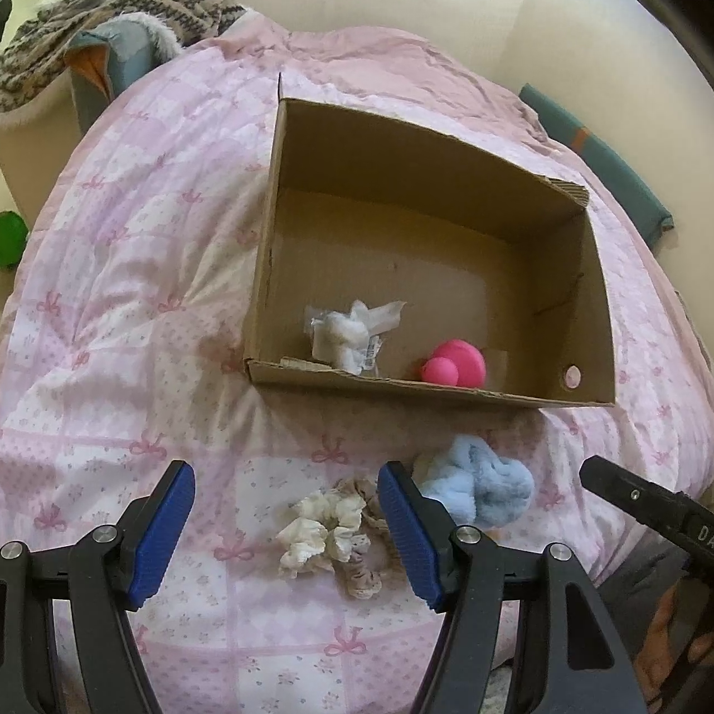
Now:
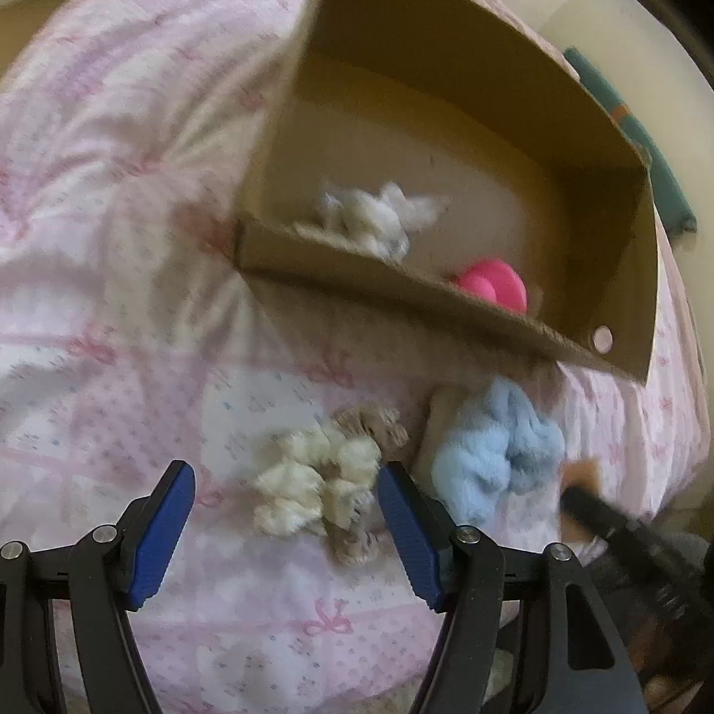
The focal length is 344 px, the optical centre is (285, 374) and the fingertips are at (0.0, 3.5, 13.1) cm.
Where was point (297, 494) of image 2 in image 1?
[305, 538]
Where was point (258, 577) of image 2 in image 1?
[285, 611]
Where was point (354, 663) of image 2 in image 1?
[371, 679]
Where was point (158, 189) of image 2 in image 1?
[185, 325]
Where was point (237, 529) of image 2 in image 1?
[267, 576]
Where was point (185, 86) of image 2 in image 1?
[193, 229]
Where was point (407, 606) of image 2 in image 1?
[413, 629]
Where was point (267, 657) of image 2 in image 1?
[296, 674]
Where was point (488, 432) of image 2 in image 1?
[453, 477]
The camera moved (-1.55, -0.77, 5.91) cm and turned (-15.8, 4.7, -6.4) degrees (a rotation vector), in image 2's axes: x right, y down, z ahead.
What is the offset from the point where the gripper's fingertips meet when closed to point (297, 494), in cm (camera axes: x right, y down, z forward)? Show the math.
In image 1: (305, 538)
Lens distortion: too large to triangulate
Depth by eye ~ 12.6 cm
Right of the camera ~ 0.4 cm
Down from the camera ~ 4.6 cm
From the fingertips = (right, down, depth) - fingertips = (0.4, 4.6, 12.6) - (0.0, 3.5, 13.1) = (0.4, 1.1, -0.5) cm
Would closing now pinch that exact spot? yes
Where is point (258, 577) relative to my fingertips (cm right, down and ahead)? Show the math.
In image 1: (285, 611)
Lens distortion: too large to triangulate
Depth by eye ~ 14.3 cm
Right of the camera ~ -1.3 cm
Down from the camera ~ 9.6 cm
From the fingertips = (right, down, depth) - fingertips = (-1.3, 9.6, 14.3) - (0.0, 3.5, 13.1) = (-1.3, 6.1, 1.2) cm
Would closing now pinch that exact spot? no
